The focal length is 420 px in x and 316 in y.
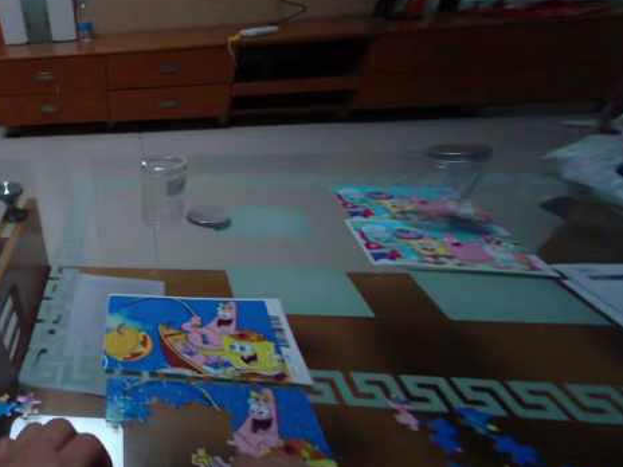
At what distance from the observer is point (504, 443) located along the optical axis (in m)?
0.41

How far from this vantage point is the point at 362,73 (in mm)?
1804

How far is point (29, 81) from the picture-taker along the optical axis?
1281mm

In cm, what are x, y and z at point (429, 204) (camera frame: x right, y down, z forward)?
(13.3, -5.2, 69.1)

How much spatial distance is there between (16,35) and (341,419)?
1.94m

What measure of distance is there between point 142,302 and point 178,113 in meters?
1.43

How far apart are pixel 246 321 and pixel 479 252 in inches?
11.34

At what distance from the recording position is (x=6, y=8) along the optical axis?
128.9 centimetres

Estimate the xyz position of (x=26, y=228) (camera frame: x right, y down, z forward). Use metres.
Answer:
(-0.425, 0.005, 0.598)

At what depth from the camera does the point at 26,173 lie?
1275 millimetres

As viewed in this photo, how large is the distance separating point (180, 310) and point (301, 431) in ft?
0.47

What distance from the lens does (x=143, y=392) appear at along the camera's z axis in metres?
0.34

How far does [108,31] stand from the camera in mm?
1534

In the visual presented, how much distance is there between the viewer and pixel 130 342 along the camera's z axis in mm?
373

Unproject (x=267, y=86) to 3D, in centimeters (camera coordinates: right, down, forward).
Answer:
(-11.8, -73.6, 170.0)

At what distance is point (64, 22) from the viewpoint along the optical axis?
1.43 metres
